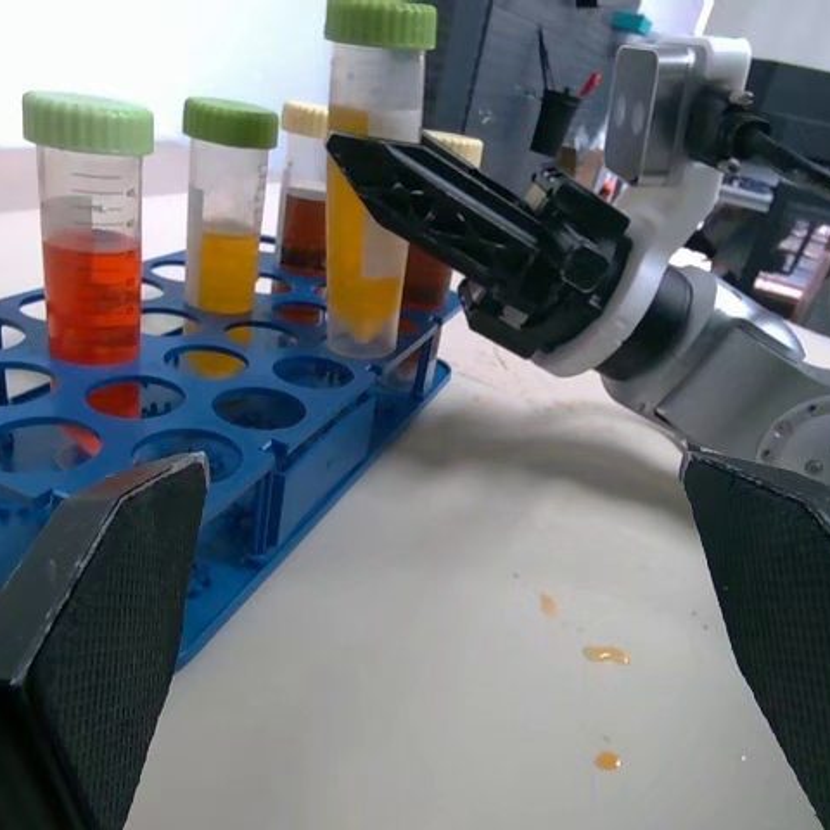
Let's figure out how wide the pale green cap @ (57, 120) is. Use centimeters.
roughly 1.5 centimeters
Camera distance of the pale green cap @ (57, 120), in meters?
roughly 0.183 meters
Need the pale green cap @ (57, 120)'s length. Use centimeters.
roughly 3.4 centimeters
